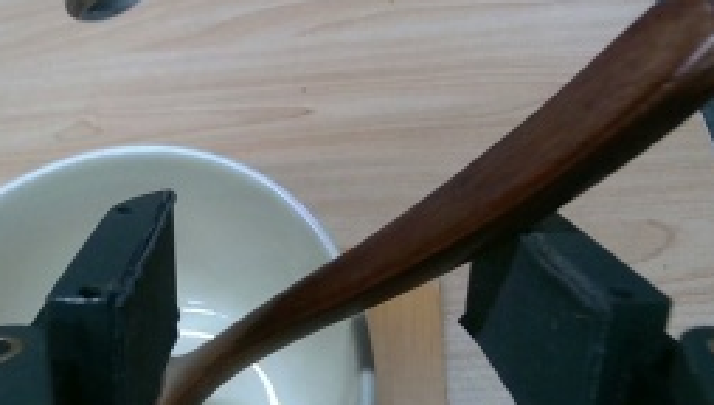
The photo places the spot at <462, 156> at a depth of 9 inches.
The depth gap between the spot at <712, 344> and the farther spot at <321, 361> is 3 inches.
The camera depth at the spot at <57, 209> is 6 inches.
